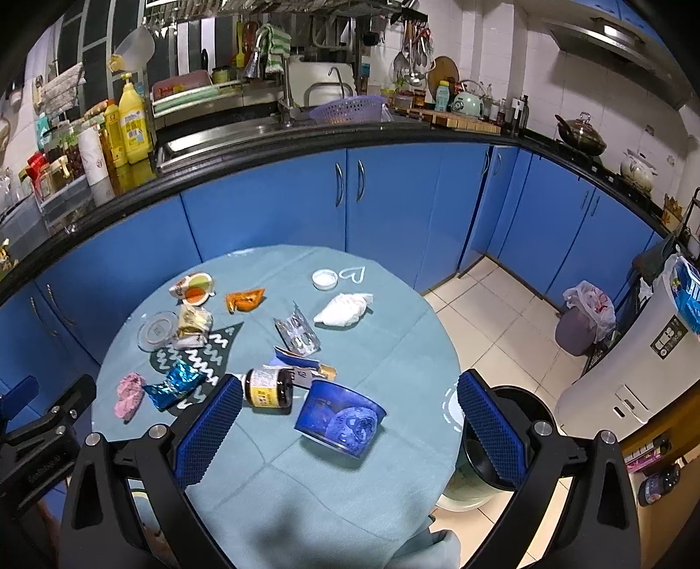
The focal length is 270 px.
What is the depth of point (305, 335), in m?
0.352
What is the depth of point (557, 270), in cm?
112.2
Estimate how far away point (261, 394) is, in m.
0.257
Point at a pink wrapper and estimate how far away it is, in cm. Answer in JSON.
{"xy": [128, 394], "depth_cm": 25.0}
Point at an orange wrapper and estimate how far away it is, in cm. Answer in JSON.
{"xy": [245, 300], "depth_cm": 39.4}
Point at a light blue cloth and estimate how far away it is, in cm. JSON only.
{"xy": [306, 482], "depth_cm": 22.3}
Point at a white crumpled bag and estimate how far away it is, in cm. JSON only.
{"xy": [344, 310], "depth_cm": 36.4}
